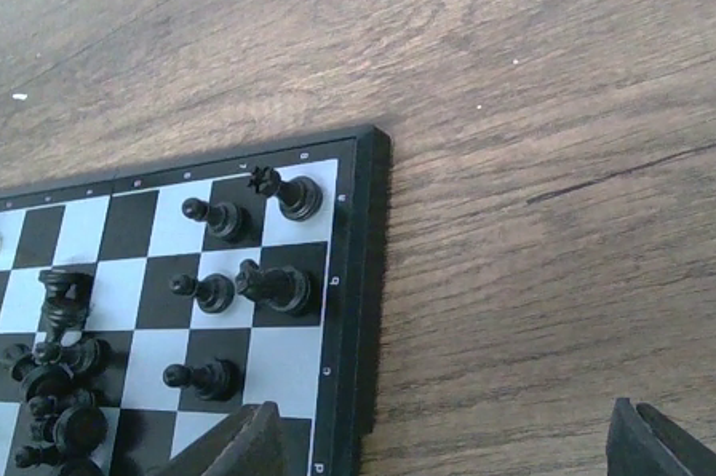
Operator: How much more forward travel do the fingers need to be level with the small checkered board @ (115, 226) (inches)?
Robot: 7.3in
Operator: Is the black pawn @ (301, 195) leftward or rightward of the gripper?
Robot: left
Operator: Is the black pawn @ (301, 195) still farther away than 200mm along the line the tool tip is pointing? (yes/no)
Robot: no
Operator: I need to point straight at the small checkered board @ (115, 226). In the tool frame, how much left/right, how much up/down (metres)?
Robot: left 0.151m, then down 0.053m
